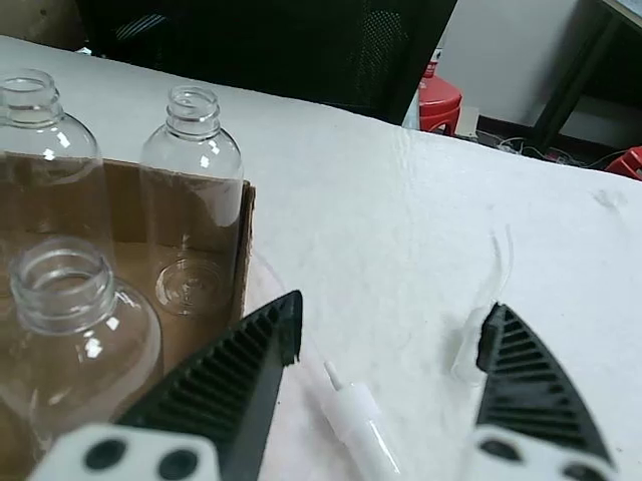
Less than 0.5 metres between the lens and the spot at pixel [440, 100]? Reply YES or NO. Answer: NO
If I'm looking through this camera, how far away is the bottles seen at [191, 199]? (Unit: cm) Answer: Depth: 17.9 centimetres.
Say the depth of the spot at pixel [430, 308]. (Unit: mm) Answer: I'd say 269 millimetres.
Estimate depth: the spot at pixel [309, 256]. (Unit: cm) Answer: I'd say 28.0 centimetres.
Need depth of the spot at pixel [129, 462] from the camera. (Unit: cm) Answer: Roughly 6.7 centimetres from the viewpoint.
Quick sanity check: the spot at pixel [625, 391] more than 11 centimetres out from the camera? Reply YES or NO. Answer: YES
